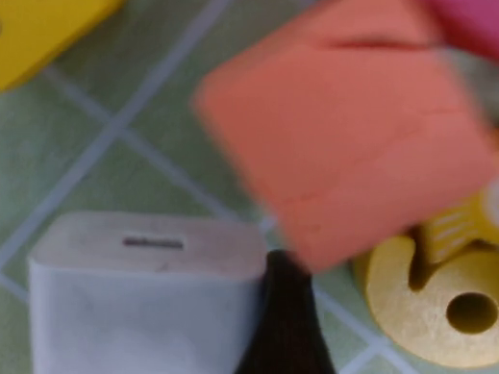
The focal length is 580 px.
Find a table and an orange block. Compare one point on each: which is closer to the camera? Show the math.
Table: pixel (9, 152), depth ≈ 13.4 cm
Orange block: pixel (345, 114), depth ≈ 9.0 cm
Compare the depths: 9.0 < 13.4
Closer to the camera: orange block
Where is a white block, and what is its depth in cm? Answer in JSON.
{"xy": [144, 297], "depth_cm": 10.1}
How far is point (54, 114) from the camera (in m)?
0.130
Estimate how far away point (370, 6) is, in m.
0.086
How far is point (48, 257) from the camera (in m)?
0.106
